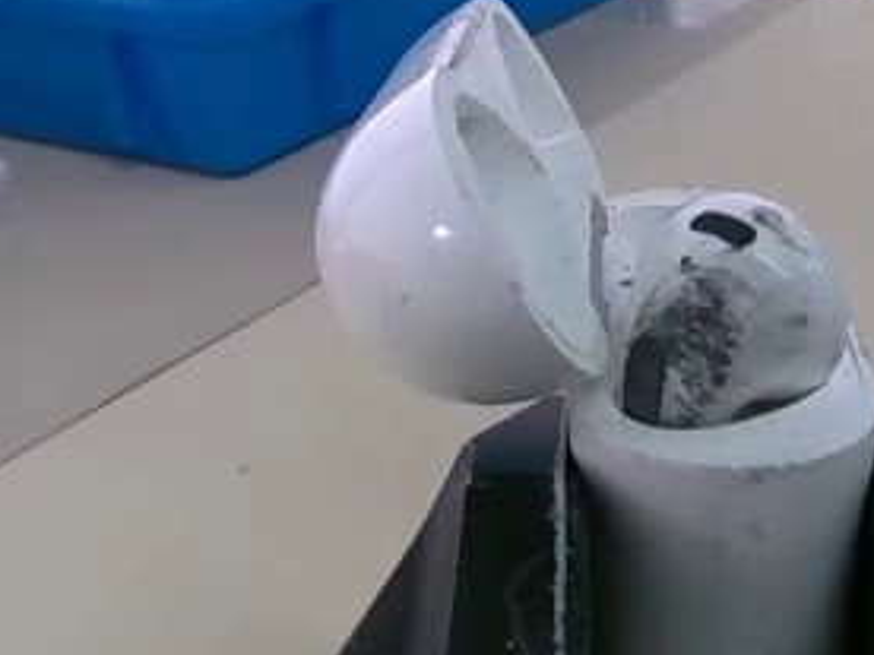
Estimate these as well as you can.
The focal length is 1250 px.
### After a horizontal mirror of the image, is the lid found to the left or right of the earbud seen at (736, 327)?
right

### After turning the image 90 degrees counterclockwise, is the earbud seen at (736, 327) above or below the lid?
above

